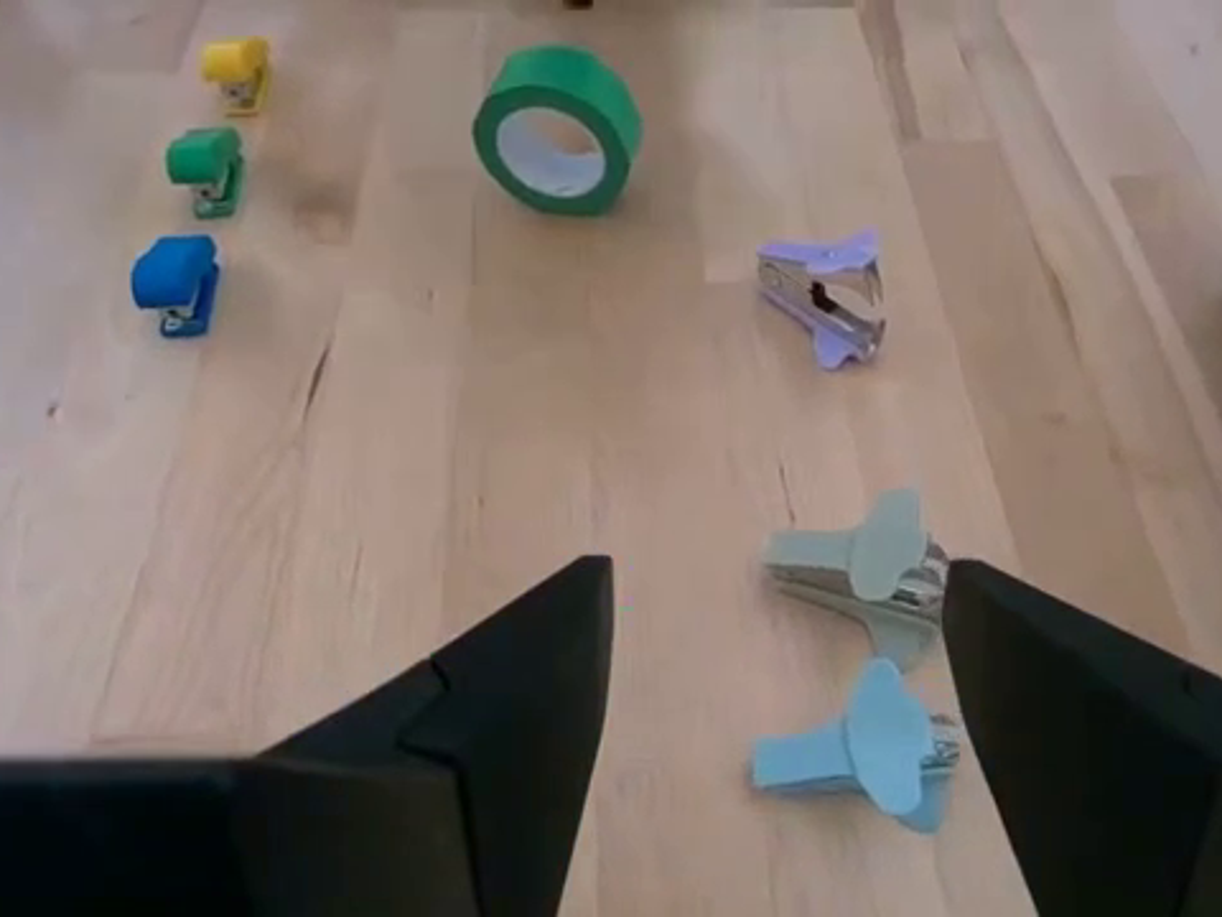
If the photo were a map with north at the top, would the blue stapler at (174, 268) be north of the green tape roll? No.
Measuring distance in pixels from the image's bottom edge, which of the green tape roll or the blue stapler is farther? The green tape roll.
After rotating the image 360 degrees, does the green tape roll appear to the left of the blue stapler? No.
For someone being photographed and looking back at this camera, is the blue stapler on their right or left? Right.
